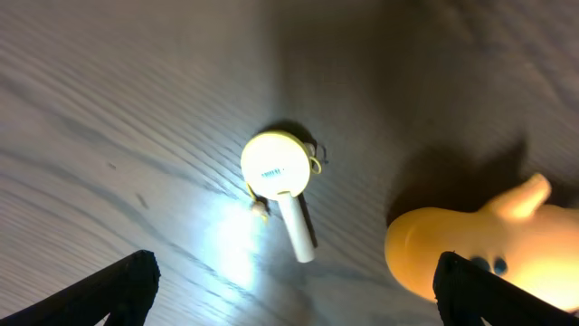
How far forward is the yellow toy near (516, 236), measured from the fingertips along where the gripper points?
About 56 millimeters.
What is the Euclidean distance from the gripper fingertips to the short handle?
120 millimeters.
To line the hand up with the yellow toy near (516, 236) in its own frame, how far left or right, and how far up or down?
Go 124 millimeters right and 35 millimeters down.
